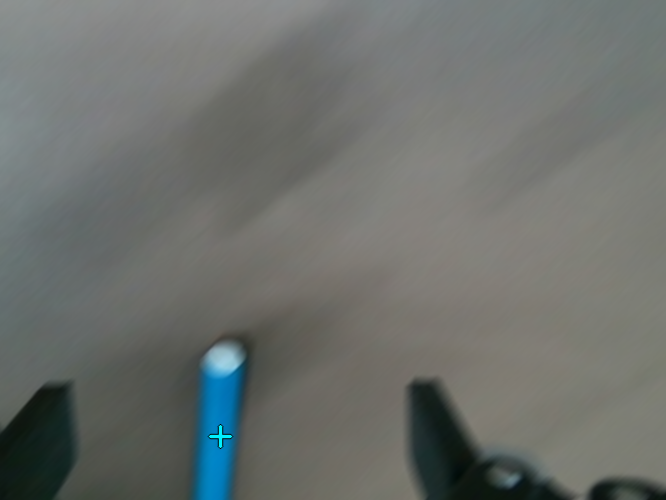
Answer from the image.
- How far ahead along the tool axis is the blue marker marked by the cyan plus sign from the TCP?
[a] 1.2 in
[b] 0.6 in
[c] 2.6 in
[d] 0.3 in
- c
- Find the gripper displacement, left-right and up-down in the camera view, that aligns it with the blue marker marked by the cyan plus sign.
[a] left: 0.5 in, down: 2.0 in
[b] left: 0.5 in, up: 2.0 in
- a
